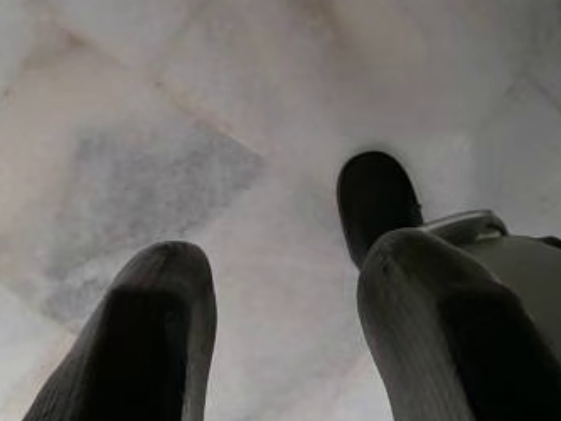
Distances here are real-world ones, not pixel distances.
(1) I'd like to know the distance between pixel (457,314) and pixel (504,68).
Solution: about 612mm
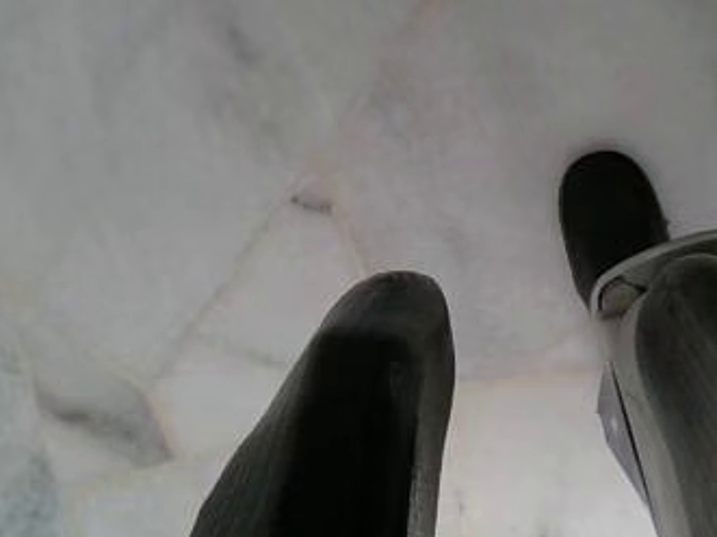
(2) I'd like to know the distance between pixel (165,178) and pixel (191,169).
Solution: about 22mm
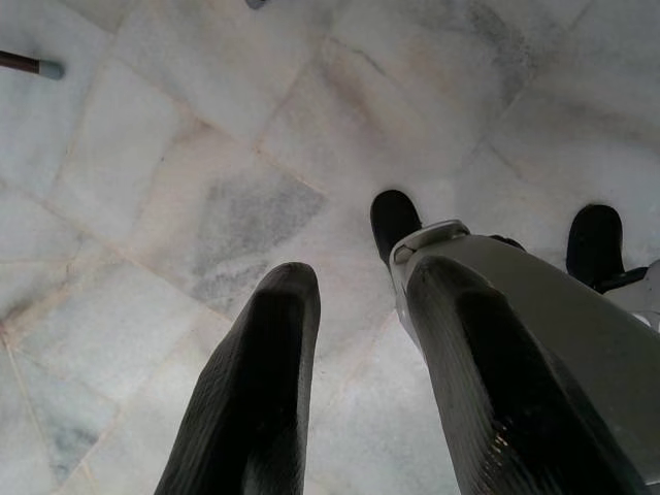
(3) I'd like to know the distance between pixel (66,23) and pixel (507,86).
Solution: about 677mm
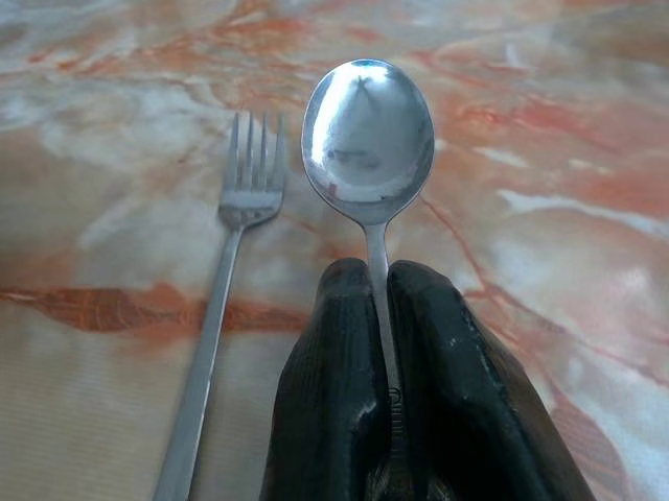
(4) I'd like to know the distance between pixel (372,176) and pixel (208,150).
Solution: about 85mm
